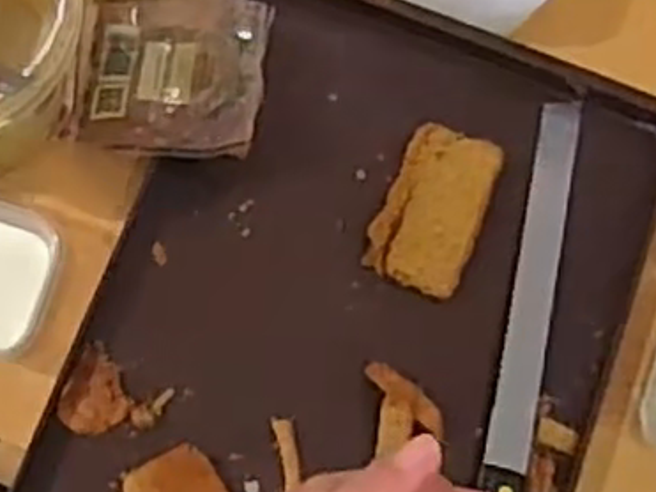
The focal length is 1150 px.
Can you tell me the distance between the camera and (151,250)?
1.901ft

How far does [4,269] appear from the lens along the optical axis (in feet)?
1.868

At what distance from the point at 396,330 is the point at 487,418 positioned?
59mm

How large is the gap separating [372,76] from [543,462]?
0.691 ft

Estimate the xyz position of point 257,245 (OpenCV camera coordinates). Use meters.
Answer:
(-0.037, -0.001, 0.588)

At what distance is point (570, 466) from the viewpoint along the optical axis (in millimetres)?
578

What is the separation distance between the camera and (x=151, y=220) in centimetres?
58.4

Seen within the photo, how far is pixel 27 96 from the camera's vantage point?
46.8cm

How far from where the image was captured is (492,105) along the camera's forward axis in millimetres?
631

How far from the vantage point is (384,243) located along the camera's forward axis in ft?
1.920

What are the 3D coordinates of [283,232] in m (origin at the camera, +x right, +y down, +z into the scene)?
(-0.024, -0.007, 0.591)

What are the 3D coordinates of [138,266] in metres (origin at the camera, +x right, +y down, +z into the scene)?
(-0.096, 0.010, 0.578)

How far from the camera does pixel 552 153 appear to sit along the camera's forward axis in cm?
62.1

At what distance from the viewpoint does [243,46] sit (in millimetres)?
574
